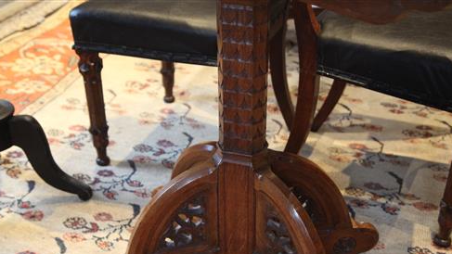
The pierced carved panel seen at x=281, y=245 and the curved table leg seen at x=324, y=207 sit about 0.2 m from each other.
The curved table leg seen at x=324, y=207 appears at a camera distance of 2.3 m.
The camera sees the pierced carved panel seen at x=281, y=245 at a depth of 2.1 m.
